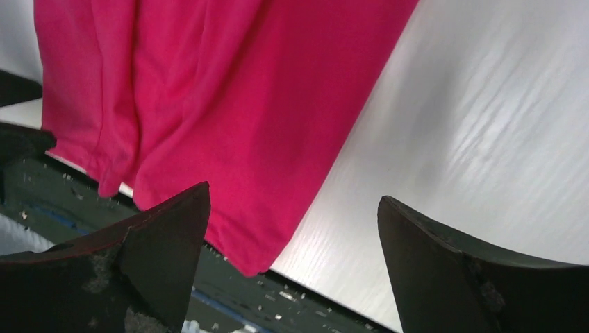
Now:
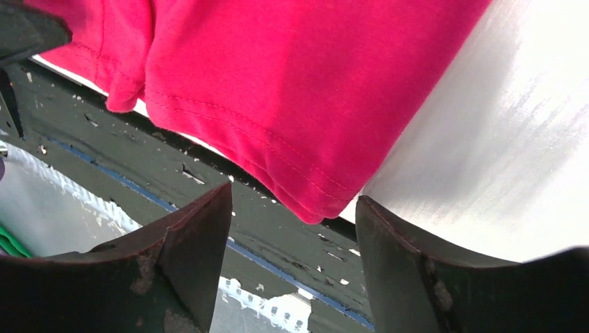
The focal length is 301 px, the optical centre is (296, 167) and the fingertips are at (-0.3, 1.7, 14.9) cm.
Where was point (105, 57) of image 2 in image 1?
[98, 153]
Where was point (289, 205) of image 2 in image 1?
[235, 264]
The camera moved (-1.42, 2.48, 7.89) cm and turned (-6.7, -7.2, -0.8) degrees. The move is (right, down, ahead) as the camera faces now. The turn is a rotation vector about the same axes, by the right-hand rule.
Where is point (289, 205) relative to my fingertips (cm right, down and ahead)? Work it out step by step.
Match in image 1: (235, 264)
Lens distortion: small
Corrected for the turn = (235, 264) rotated by (6.7, 7.2, 0.8) degrees = (274, 224)
Disparity in y = 224 - 205 = 19 px
Pixels from centre = 224 - 167 = 57 px
Depth = (focal length · move down - pixels from centre · move ahead) / disparity = (301 · 2.48 - 57 · 7.89) / 19 = (746.48 - 449.73) / 19 = 296.75 / 19 = 15.6 cm
Right of the camera = (x - centre x) · depth / focal length = (289 - 296) · 15.6 / 301 = -0.4 cm
Down from the camera = (y - centre y) · depth / focal length = (205 - 167) · 15.6 / 301 = 2.0 cm
Offset = (right, down, depth) - fingertips = (-0.4, 2.0, 15.6) - (-0.3, 1.7, 14.9) = (-0.1, 0.3, 0.7) cm
Would closing now pinch that exact spot? yes
